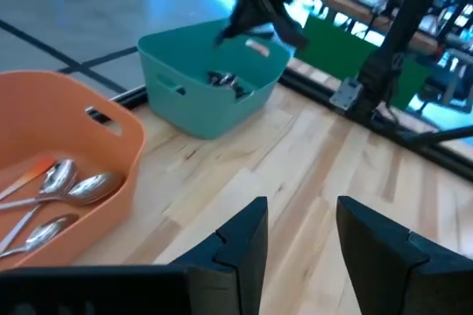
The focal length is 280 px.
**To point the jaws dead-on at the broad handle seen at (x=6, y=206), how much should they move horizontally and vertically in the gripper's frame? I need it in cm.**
You'd move 31.3cm to the left and 10.0cm down.

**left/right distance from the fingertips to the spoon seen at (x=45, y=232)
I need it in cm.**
Approximately 25.9cm to the left.

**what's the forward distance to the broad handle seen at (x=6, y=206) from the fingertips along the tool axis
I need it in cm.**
18.0cm from the fingertips.

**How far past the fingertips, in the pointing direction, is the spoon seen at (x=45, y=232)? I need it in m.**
0.159m ahead.

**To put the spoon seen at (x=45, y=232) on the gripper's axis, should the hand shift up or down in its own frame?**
It's down.

